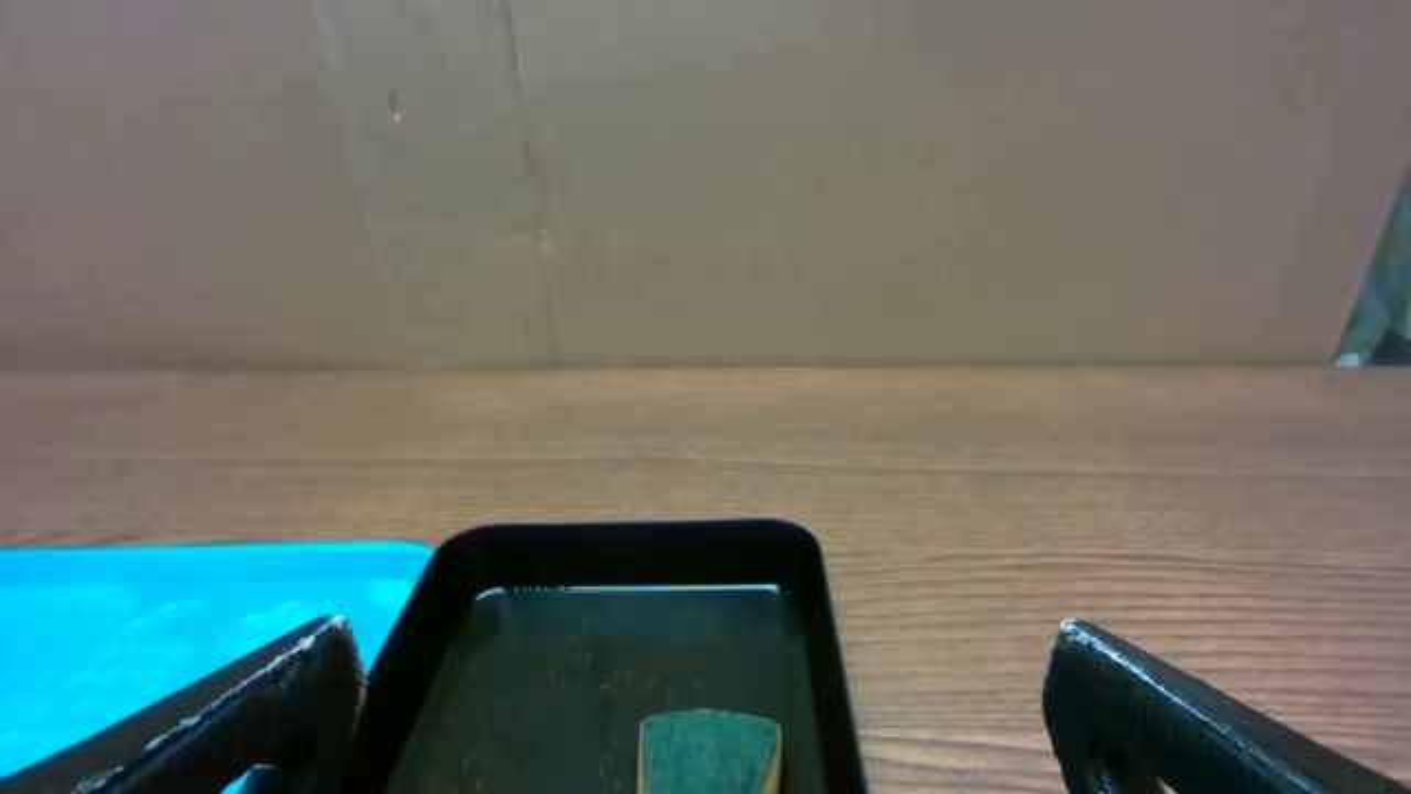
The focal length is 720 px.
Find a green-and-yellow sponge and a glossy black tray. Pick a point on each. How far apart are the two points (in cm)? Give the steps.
Green-and-yellow sponge: pixel (711, 746), depth ≈ 25.9 cm
Glossy black tray: pixel (618, 548), depth ≈ 36.8 cm
Offset across the image ≈ 6.7 cm
Depth offset = 36.8 − 25.9 = 10.9 cm
Straight-line distance = √(offset across the image² + depth offset²) = √(6.7² + 10.9²) = 12.8 cm
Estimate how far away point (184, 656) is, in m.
0.345
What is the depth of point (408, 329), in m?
0.646
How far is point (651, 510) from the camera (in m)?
0.447
